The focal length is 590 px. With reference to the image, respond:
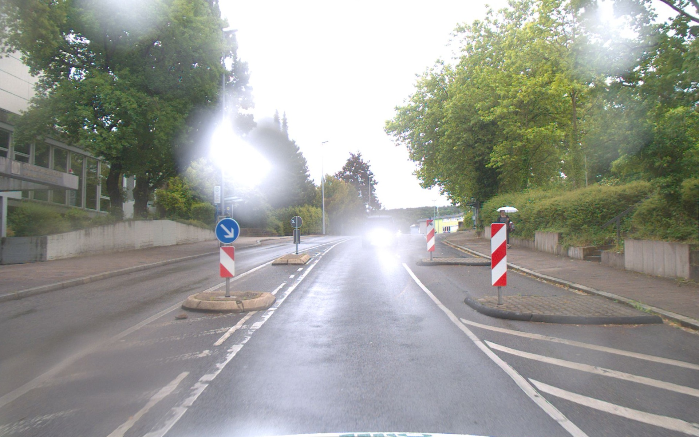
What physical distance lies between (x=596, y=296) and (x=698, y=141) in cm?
536

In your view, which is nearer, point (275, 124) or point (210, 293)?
point (210, 293)

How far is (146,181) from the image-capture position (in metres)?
30.2

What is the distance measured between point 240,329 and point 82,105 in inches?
781

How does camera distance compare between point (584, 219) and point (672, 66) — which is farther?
point (584, 219)

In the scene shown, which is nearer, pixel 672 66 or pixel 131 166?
pixel 672 66

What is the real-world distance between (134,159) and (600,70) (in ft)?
64.3

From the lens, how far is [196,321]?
9.60 metres

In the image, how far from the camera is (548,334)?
778cm

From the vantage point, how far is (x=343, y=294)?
11734mm

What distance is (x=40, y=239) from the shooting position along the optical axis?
63.1 ft

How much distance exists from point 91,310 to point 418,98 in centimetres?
3246

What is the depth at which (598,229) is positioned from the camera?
18.9 metres

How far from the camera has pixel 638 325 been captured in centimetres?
840

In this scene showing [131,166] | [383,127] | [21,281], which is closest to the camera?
[21,281]

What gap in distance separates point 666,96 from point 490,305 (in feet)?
30.4

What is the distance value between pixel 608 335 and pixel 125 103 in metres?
19.6

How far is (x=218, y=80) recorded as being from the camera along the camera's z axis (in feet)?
82.4

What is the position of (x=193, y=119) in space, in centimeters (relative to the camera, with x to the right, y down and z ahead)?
(-778, -436, 2835)

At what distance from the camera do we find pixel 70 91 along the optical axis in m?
22.8

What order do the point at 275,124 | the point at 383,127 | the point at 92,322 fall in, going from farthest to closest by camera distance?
the point at 275,124, the point at 383,127, the point at 92,322

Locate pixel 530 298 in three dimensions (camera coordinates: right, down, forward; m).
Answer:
(2.89, 1.32, 9.72)

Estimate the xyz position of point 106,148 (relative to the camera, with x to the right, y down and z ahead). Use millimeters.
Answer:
(-9315, -2356, 22000)
